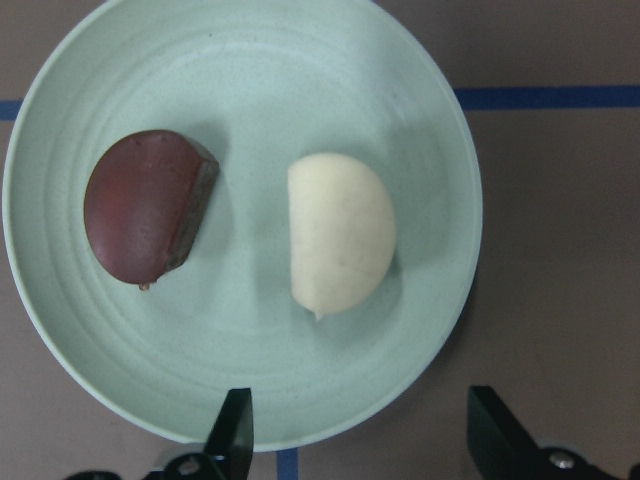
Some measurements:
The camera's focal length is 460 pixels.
Measured point to point, the surface at (x=201, y=173) and the surface at (x=153, y=411) are 10.5 cm apart.
From the lens, the surface at (x=621, y=311) is about 21.1 cm away.
The camera sees the surface at (x=345, y=133) at a depth of 20.7 cm.
Measured point to point, the surface at (x=621, y=311) and the surface at (x=130, y=162) are 22.1 cm apart.
Comparing how far the surface at (x=130, y=162) and the surface at (x=153, y=411) are from the camera, the farther is the surface at (x=153, y=411).
From the lens, the surface at (x=451, y=45) is about 20.7 cm away.
The distance from the camera to the surface at (x=349, y=390) is 20.1 cm.
